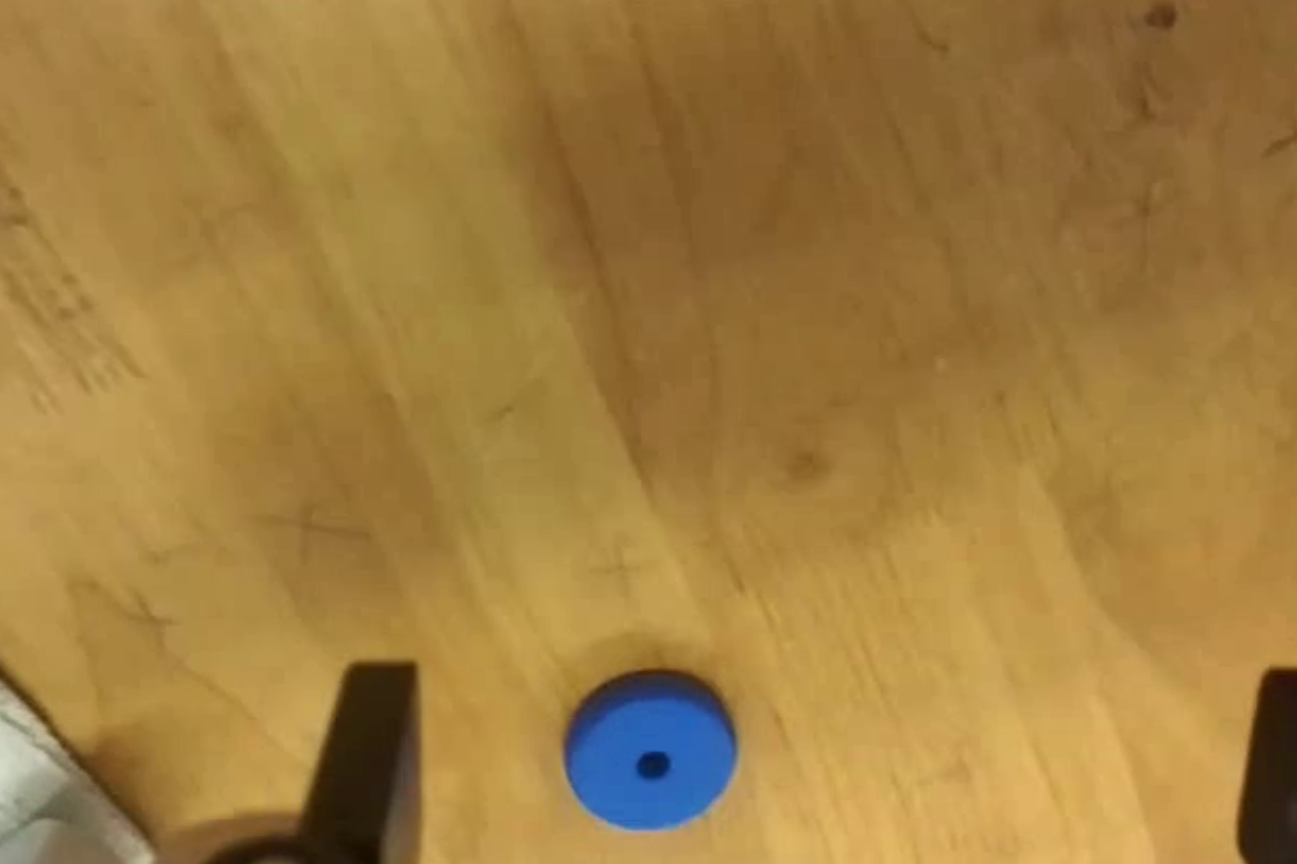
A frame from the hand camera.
Depth reading at the blue disc @ <648, 727>?
[A] 10.3 centimetres
[B] 33.3 centimetres
[C] 18.5 centimetres
[B]
will need to grip the blue disc @ <648, 727>, how wide is it
[A] 1.6 centimetres
[B] 3.7 centimetres
[C] 1.1 centimetres
[D] 2.5 centimetres
[B]
